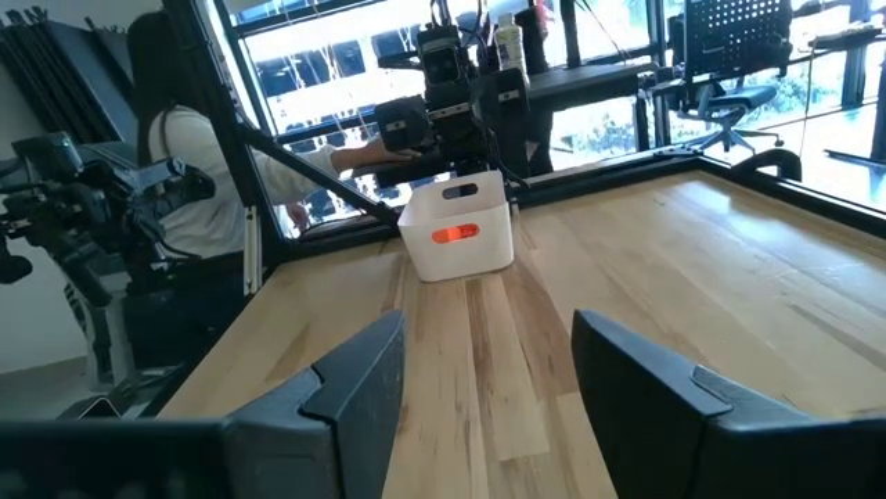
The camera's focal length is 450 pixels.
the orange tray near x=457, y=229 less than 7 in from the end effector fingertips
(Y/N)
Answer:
N
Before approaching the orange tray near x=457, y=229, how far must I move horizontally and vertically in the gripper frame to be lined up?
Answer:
0.1 in to the left / 4.3 in down
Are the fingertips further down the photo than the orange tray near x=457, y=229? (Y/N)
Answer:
Y
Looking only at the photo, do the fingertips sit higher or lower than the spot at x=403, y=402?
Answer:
higher
